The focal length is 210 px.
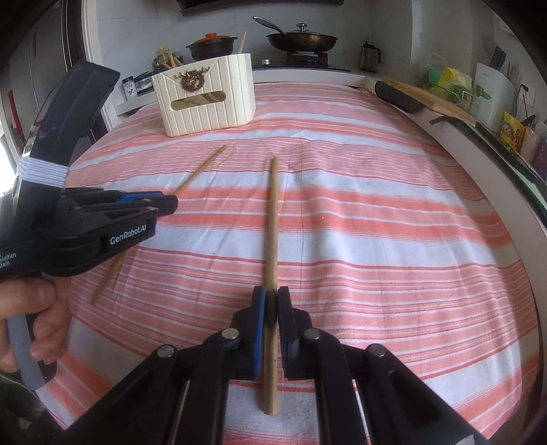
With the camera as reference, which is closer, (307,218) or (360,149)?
(307,218)

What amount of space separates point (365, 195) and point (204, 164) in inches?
7.14

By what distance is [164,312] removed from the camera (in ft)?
0.393

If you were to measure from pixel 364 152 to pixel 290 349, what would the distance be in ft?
0.821

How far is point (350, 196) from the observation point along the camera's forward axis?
0.594 feet

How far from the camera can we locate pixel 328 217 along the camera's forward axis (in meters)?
0.164

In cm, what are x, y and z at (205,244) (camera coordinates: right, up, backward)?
(-4.9, -0.6, -15.6)

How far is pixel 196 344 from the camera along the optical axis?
0.107m

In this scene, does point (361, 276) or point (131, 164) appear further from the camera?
point (131, 164)

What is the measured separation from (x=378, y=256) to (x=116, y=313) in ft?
0.654

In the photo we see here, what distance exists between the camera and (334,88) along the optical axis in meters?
0.520

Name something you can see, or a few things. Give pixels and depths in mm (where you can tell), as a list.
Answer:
- black pot (211, 46)
- tablecloth (376, 205): 172 mm
- holder (211, 106): 277 mm
- pan (301, 41)
- cutting board (427, 96)

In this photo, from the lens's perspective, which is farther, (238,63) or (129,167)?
(129,167)

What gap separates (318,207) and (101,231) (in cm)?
15.6

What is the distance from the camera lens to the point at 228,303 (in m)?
0.125

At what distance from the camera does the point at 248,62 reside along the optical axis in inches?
10.38

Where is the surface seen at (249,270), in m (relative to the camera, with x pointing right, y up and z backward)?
(-0.014, -0.023, -0.140)

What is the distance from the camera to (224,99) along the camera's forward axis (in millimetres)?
269
